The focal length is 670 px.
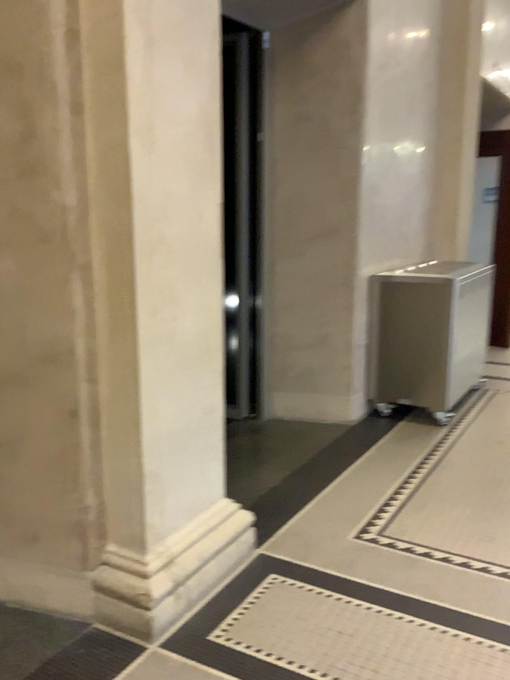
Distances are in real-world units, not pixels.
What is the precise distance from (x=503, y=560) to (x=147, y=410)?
166 centimetres

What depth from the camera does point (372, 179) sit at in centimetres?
460

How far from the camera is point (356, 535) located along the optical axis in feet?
10.00

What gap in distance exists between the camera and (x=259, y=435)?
14.4 ft

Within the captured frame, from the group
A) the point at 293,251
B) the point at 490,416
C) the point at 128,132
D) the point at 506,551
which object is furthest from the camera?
the point at 490,416

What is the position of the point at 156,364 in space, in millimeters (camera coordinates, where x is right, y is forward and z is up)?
(-349, 2365, -85)

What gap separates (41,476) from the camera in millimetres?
2343

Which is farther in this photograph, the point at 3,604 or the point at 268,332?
the point at 268,332

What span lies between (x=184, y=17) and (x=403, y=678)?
7.52 feet

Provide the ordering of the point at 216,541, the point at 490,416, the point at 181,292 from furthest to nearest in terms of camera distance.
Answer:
1. the point at 490,416
2. the point at 216,541
3. the point at 181,292

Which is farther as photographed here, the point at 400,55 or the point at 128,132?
the point at 400,55

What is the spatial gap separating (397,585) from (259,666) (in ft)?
2.43

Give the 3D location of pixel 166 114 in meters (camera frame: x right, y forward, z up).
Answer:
(-0.30, 2.27, 0.77)

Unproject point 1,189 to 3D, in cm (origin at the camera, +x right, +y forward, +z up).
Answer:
(-83, 216, 49)

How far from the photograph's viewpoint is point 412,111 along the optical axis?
492cm

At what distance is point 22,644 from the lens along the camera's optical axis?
2266 millimetres

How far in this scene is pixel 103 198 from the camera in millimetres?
2147

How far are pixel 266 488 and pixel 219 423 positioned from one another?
899 mm

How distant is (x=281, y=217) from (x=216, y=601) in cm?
264

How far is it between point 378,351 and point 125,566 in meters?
2.78

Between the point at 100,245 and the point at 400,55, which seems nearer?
the point at 100,245

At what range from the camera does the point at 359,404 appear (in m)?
4.71

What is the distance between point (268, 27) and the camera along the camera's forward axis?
13.8ft
